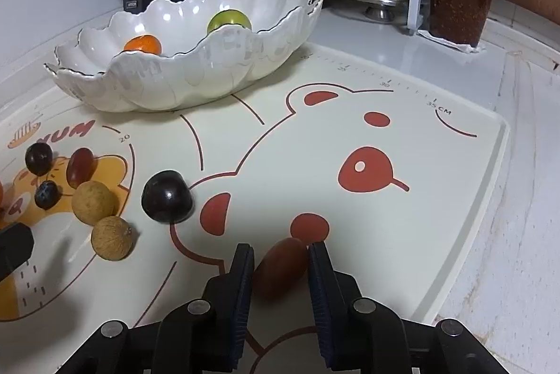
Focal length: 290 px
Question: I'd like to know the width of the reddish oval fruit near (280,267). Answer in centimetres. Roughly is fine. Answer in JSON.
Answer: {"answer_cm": 2}

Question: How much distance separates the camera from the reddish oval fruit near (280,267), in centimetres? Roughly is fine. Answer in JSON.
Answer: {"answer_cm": 12}

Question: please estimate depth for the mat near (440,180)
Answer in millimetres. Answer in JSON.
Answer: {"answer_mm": 163}

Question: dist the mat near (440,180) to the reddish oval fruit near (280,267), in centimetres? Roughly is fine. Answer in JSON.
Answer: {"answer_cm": 12}

